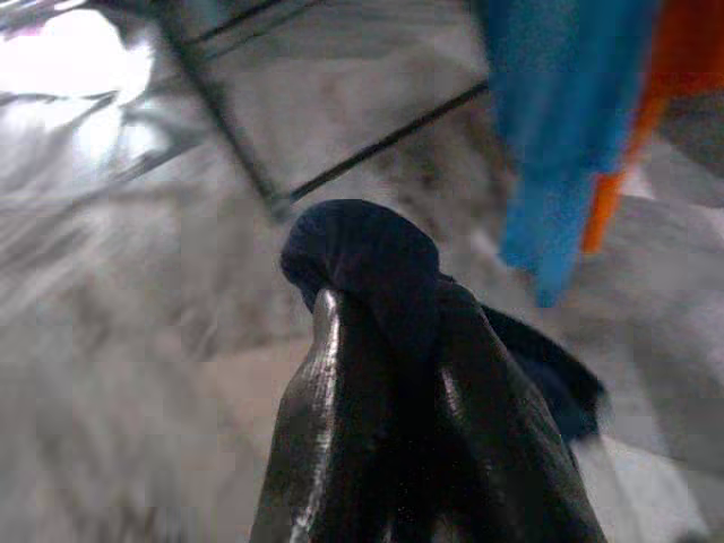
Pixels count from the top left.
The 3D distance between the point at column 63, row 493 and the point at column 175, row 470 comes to 8.0 in.
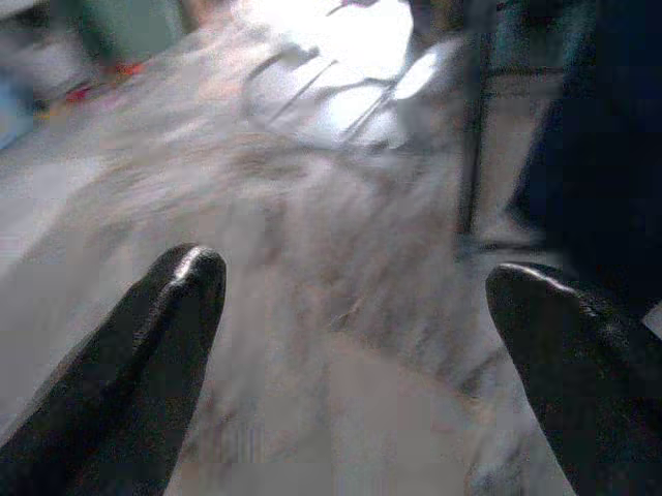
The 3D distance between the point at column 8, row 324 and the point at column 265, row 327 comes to 22.6 in.
